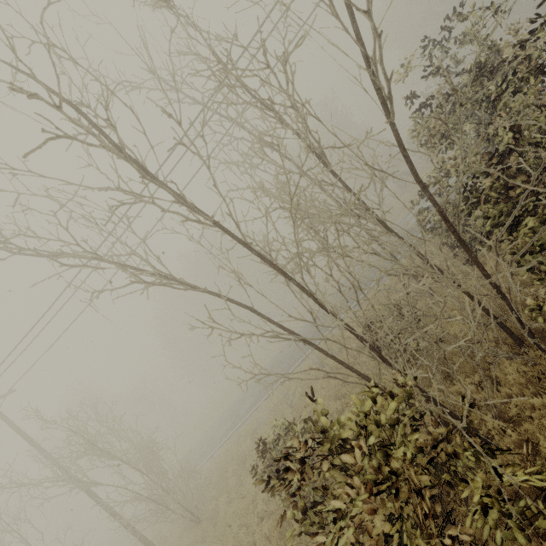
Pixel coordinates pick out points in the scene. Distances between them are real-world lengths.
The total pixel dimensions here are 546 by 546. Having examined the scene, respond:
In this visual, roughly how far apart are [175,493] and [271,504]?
22.0ft

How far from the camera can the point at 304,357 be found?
17625 mm

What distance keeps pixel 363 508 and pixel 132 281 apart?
5.83 m

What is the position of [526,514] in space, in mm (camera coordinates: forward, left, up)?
(3383, -3145, -2986)

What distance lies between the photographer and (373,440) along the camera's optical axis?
292cm

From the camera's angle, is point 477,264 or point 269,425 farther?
point 269,425

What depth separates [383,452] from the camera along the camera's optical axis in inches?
109

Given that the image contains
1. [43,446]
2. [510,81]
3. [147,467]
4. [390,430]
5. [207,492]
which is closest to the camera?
[390,430]

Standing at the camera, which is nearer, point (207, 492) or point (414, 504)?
point (414, 504)

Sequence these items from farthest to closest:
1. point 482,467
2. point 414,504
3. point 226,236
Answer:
point 226,236 → point 482,467 → point 414,504

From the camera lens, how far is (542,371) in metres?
5.38

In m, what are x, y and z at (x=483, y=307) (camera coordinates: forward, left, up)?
(5.68, -4.37, -0.72)

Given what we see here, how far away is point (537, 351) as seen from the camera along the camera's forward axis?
5.05 m

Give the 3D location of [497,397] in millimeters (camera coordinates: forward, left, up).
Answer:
(5543, -4564, -2538)

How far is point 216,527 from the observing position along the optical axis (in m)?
10.9

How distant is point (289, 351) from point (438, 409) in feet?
62.3

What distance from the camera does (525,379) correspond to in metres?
5.22

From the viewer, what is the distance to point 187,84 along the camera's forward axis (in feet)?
28.9

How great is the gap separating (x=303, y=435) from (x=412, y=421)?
4.09 m

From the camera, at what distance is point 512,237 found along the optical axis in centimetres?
468

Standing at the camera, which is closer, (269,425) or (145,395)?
(269,425)
